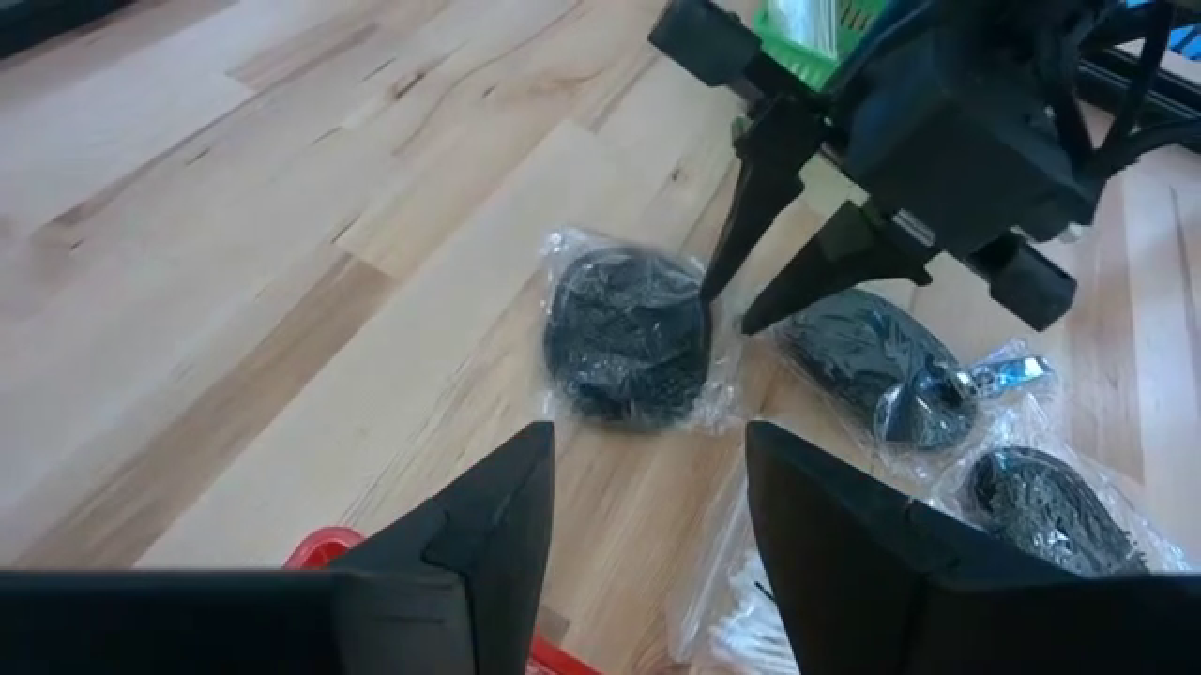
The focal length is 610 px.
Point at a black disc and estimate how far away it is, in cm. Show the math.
Position in the image: (627, 321)
Opposite edges: (549, 320), (709, 352)
Apparent span = sqrt((709 - 549)^2 + (352 - 320)^2) = 163 px
True span ≈ 7.2 cm
Distance = focal length * true span / apparent span = 610 * 7.2 / 163 = 26.9 cm
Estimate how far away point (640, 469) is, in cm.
24.4
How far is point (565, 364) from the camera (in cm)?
25.7
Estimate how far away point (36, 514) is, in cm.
19.2
